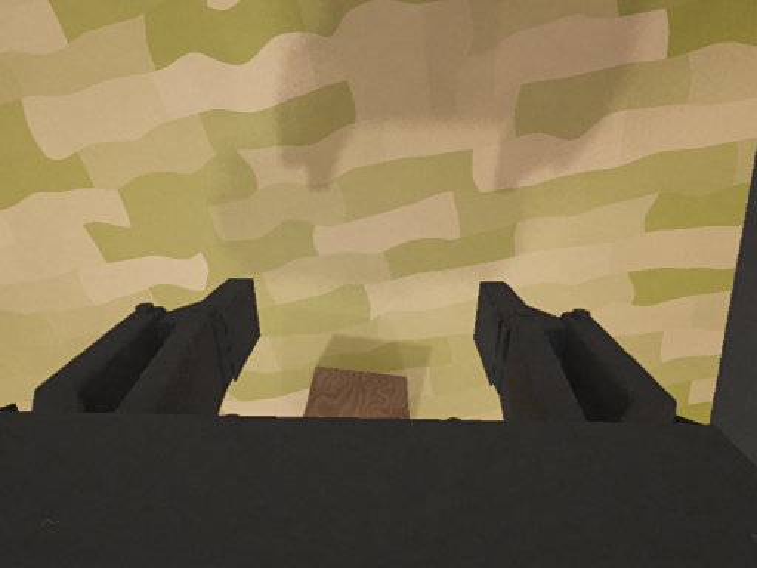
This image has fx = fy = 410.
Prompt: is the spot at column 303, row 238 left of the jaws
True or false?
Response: true

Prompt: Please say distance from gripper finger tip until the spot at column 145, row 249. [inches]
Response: 5.5

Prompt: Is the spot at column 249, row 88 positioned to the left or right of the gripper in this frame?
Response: left

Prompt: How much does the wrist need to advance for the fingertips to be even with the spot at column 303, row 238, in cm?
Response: 7.4

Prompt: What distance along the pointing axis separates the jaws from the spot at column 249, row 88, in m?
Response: 0.073

